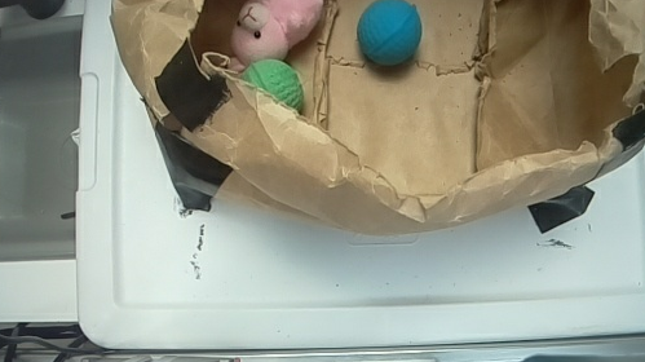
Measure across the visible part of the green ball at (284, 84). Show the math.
Actual span ~ 3.5 cm
Edge pixels: (252, 64), (303, 95)
Apparent span = sqrt((303 - 252)**2 + (95 - 64)**2) = 60 px
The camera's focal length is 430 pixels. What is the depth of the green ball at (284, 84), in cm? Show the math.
Depth = focal length * actual span / apparent span = 430 * 3.5 / 60 = 25.1 cm
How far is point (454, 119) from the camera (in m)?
0.283
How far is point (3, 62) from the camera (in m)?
0.324
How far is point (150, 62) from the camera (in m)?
0.169
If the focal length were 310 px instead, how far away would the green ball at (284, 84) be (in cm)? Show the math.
Depth = focal length * actual span / apparent span = 310 * 3.5 / 60 = 18.1 cm
